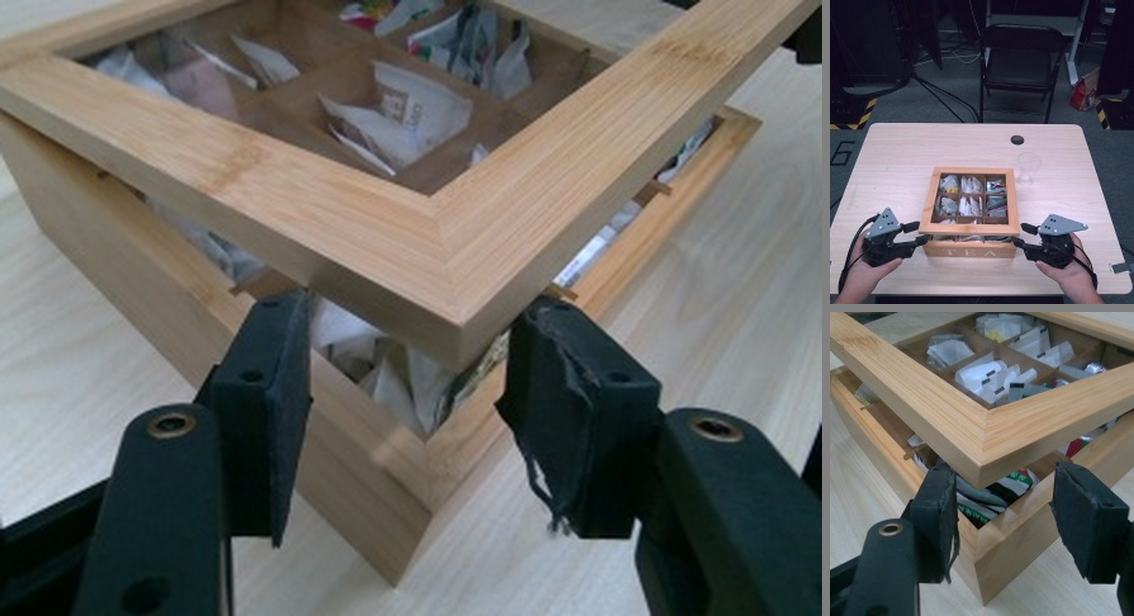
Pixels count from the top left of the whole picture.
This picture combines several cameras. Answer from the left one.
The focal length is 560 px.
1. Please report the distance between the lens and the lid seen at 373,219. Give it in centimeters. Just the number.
9.9
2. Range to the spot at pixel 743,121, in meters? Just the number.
0.246
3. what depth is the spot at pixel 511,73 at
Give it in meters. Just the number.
0.258
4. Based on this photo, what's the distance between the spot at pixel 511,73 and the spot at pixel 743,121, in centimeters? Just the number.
9.9
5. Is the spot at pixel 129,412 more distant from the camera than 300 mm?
No.
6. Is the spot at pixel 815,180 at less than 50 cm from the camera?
Yes.
